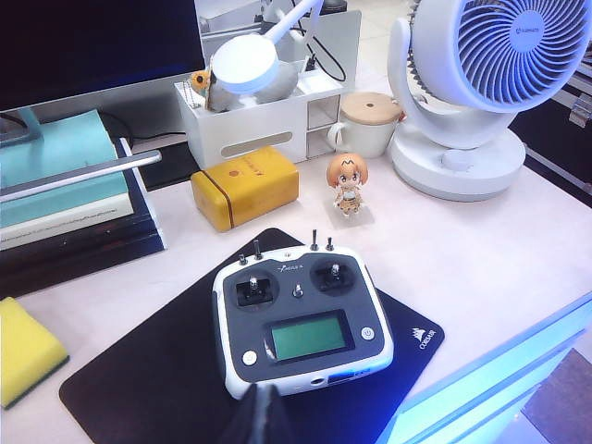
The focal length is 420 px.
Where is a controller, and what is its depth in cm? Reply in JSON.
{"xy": [301, 323], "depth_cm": 42.3}
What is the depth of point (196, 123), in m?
0.604
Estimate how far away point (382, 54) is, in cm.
304.5
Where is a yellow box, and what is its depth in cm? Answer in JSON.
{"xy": [241, 189], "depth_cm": 57.1}
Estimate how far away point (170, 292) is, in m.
0.513
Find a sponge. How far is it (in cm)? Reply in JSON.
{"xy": [31, 351], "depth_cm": 41.9}
